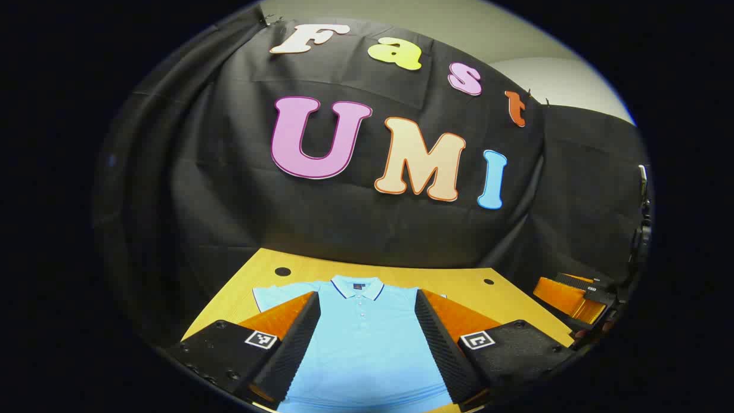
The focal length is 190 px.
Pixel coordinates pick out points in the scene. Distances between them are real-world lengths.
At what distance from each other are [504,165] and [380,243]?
0.653m

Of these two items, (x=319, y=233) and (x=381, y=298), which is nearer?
(x=381, y=298)

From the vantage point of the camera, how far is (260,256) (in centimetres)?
55.8

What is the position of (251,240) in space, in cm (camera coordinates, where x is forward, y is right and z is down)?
(58.9, -41.6, 13.3)

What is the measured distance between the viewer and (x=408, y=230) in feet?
2.174

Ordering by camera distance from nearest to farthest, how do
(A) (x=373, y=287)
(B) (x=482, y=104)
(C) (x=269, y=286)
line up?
(C) (x=269, y=286) → (A) (x=373, y=287) → (B) (x=482, y=104)

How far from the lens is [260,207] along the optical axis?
1.889ft

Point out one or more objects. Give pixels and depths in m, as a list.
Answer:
- shirt (365, 352): 0.281 m

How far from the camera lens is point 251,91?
0.465 m

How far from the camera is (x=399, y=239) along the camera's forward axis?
665mm

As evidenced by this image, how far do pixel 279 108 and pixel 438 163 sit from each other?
0.587 meters

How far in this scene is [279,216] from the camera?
23.47 inches

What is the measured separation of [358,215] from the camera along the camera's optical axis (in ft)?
2.072

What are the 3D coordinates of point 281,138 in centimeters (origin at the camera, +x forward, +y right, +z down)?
(53.4, -27.6, -25.1)

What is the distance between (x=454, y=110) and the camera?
59.0 cm

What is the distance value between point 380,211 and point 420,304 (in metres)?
0.513

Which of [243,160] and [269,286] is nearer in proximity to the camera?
[269,286]

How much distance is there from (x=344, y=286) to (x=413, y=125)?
0.623 meters
